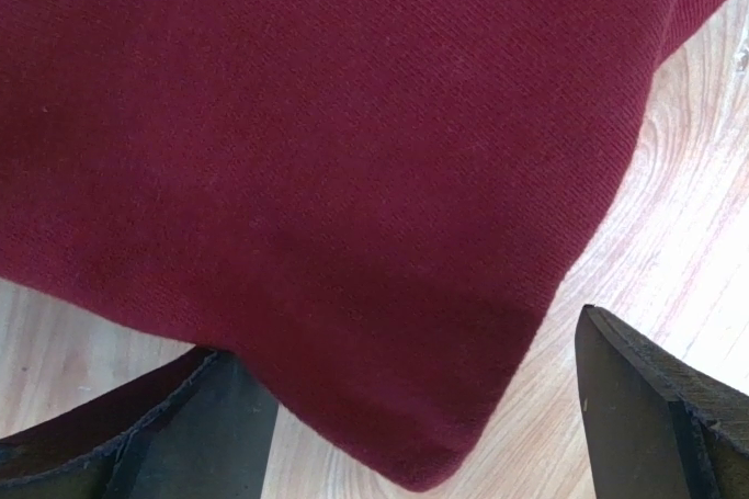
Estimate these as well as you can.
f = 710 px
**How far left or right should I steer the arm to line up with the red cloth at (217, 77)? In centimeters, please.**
Close to 3.1 cm left.

